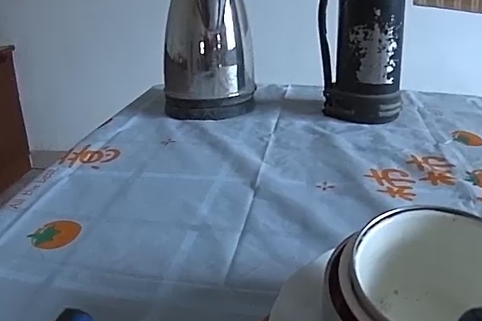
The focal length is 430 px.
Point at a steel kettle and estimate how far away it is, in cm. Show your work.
Pixel: (209, 44)
Edges: (164, 42), (251, 42)
Size in the image = 251 - 164 = 87 px
Real size ≈ 14.5 cm
Depth = focal length · real size / size in the image = 430 · 14.5 / 87 = 71.7 cm
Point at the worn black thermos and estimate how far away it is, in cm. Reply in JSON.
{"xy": [368, 23], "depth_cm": 60.9}
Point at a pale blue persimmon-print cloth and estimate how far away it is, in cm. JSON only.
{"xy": [181, 215], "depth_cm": 43.3}
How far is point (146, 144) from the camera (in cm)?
60.1
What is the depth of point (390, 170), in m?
0.526
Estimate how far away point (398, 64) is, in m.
0.652
